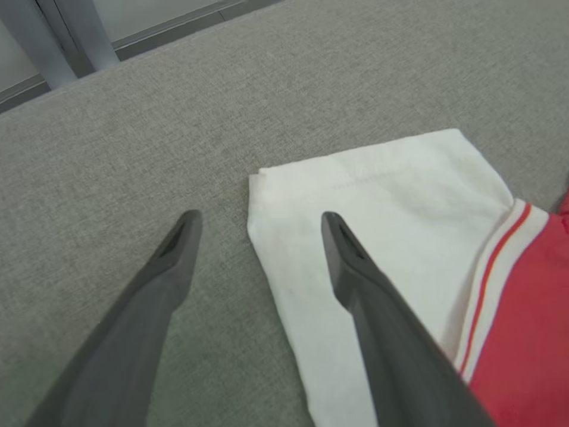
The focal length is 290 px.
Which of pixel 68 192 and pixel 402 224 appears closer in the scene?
pixel 68 192

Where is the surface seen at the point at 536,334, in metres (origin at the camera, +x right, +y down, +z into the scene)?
(0.125, 0.061, 0.154)

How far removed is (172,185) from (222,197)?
0.076 feet

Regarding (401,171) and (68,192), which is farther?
(401,171)

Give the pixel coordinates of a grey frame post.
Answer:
(67, 35)

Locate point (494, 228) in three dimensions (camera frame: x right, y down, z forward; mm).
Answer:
(114, 8, 169)

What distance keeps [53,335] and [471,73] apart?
27.3cm

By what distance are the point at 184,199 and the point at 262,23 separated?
0.422ft

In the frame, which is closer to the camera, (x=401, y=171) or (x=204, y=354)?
(x=204, y=354)

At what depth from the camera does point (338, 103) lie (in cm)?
16.4

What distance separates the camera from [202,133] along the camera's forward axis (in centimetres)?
13.8

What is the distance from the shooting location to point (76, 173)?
118 mm

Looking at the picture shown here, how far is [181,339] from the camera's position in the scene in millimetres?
109

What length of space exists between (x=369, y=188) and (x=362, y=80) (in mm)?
71

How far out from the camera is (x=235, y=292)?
0.392 feet

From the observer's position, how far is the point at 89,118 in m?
0.129

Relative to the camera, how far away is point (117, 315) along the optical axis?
0.059 m

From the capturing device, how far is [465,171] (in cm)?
17.4
